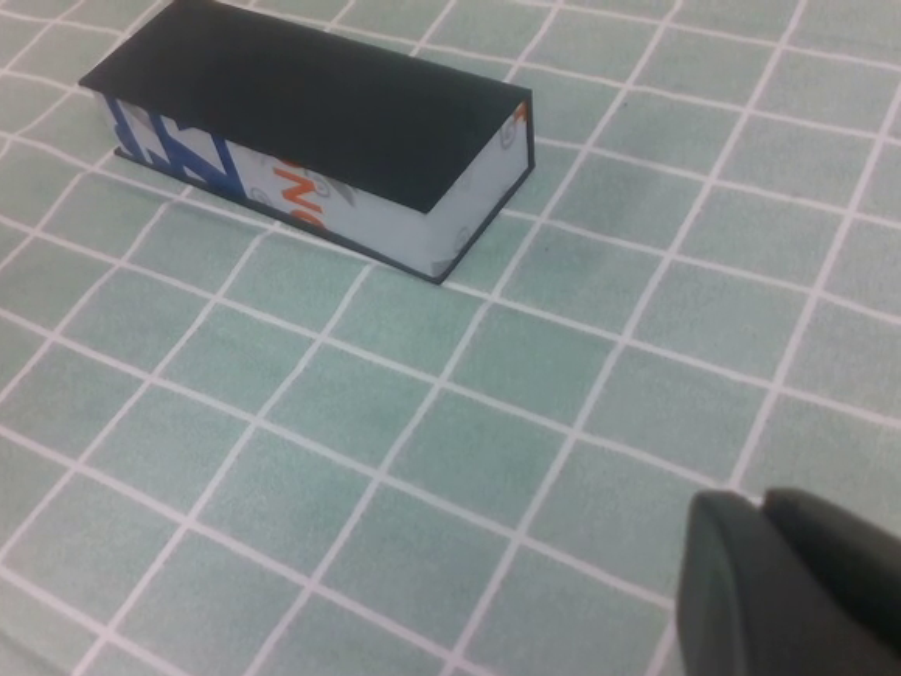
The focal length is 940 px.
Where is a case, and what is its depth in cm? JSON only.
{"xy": [319, 125], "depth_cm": 35.3}
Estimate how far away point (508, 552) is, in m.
0.28
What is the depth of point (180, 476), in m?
0.32
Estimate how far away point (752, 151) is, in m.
0.36
